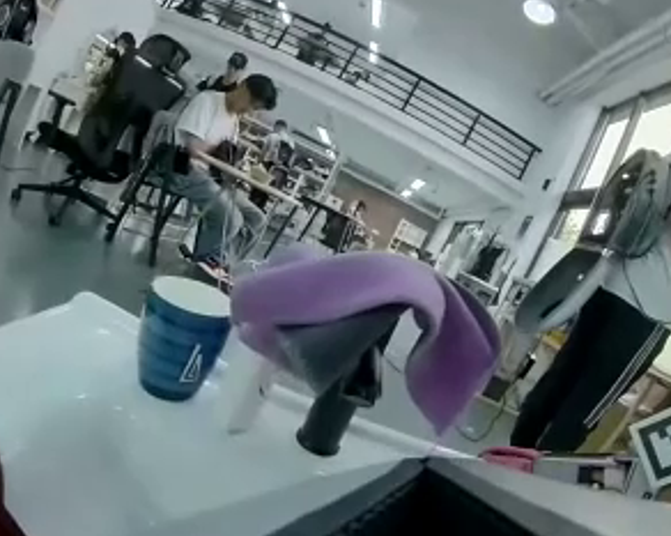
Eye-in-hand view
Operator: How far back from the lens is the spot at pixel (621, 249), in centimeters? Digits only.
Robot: 95.9
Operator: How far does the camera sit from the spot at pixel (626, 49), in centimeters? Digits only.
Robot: 342.5
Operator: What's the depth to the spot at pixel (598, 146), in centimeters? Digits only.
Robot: 461.2
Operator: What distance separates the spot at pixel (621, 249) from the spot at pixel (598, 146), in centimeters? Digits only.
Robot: 535.0
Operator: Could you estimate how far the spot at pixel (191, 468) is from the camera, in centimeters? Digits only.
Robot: 24.7
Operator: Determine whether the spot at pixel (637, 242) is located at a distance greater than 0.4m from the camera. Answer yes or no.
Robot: yes
